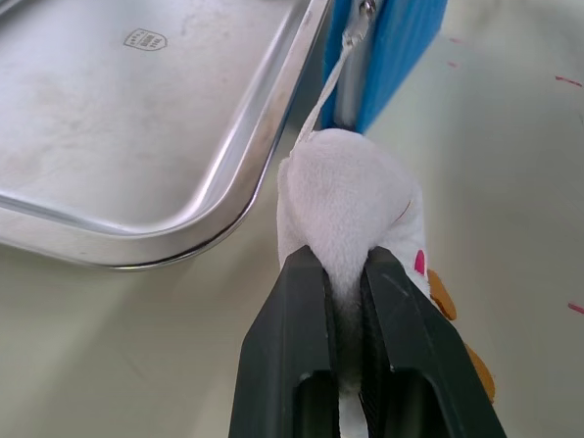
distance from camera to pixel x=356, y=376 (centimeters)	7.4
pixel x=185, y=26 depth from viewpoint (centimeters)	26.0
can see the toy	true
